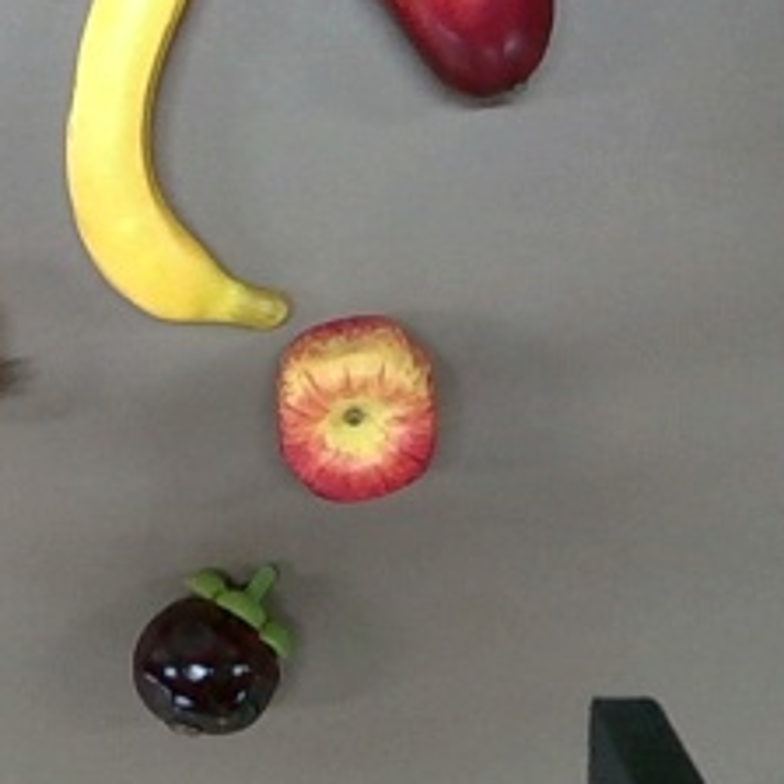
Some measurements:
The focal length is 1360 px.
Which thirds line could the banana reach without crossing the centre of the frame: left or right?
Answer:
left
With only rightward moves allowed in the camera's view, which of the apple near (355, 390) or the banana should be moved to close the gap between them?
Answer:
the banana
